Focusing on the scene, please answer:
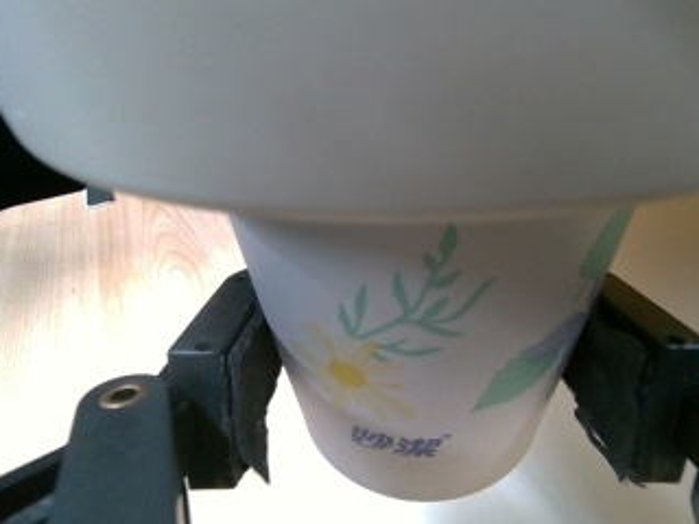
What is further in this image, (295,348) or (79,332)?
(79,332)

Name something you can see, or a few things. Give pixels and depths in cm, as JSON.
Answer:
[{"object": "paper cup", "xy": [407, 361], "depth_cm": 6.3}]

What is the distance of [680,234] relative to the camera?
30.8 centimetres

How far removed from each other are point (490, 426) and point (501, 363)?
0.017 meters

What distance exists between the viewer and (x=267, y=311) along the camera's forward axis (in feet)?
0.240

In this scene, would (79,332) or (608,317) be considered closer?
(608,317)

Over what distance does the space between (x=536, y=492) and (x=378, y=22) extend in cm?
17.5

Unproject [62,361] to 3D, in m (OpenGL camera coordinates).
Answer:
(-0.151, -0.053, -0.259)

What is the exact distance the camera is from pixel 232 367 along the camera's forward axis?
7.0cm

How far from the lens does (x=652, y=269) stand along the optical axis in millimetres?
281

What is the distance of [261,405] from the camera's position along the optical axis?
0.081 meters

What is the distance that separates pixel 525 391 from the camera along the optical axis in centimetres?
7.1

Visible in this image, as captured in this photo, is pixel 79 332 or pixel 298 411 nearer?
pixel 298 411

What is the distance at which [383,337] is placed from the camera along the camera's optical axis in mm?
61

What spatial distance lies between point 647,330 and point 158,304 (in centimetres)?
27.3

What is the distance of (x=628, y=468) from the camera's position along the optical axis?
71 millimetres

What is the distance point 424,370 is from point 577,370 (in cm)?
3.8

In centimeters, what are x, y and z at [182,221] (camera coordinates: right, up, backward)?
(-12.8, 3.1, -37.3)
